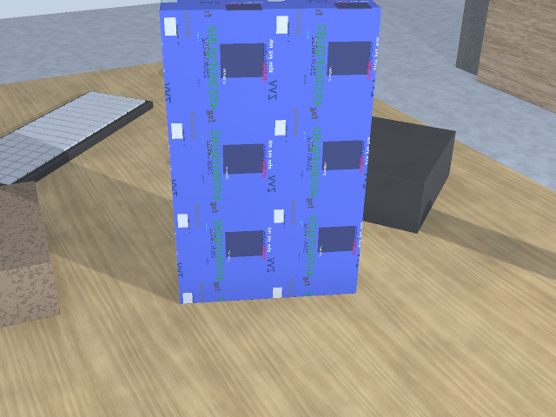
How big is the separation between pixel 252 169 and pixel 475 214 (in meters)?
0.368

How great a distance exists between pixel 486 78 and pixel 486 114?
46.0 centimetres

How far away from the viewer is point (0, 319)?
2.123 feet

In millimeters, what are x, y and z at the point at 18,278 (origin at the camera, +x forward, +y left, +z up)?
(634, 245, -66)

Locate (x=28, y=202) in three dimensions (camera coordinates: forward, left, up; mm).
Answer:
(740, 276, 6)

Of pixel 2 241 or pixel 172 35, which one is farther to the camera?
pixel 2 241

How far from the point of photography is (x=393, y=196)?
80.7cm

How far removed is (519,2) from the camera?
3366 mm

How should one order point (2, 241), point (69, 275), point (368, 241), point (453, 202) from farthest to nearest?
point (453, 202), point (368, 241), point (69, 275), point (2, 241)

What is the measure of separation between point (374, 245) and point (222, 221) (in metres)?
0.224

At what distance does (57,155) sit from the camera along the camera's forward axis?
3.156ft

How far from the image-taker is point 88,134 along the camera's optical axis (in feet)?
3.360

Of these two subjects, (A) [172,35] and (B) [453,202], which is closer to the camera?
(A) [172,35]

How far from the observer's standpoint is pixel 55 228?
816mm

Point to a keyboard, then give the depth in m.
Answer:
(64, 135), 1.020 m

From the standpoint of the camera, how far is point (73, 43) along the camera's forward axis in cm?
429.3

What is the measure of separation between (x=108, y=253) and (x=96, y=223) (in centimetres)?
7.2

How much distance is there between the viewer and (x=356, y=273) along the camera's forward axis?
2.282 ft
